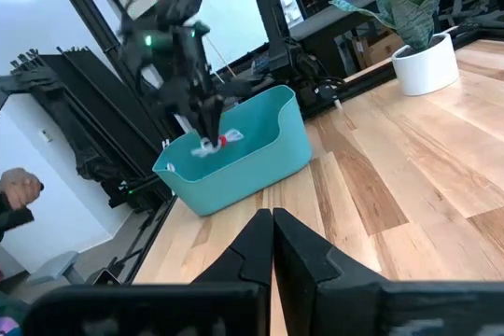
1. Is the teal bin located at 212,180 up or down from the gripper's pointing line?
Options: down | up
down
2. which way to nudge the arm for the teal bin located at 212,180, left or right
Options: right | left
left
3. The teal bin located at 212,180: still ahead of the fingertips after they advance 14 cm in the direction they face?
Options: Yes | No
Yes
